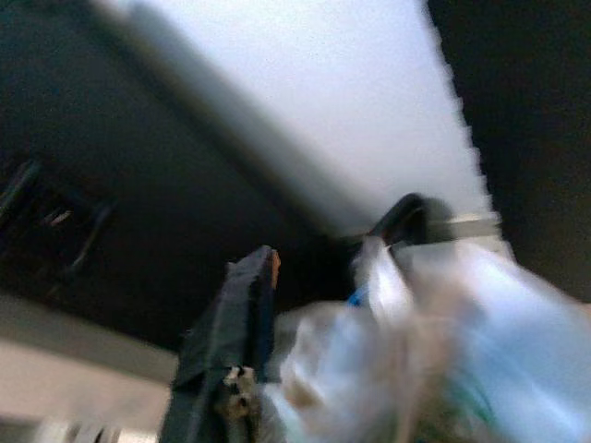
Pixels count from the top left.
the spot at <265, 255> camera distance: 0.11 meters.
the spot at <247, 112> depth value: 0.58 meters.
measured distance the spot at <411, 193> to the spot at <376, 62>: 0.28 meters.
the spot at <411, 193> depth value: 0.66 meters.
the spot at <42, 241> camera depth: 0.34 meters.
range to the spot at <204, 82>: 0.55 meters.
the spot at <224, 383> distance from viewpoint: 0.06 meters.
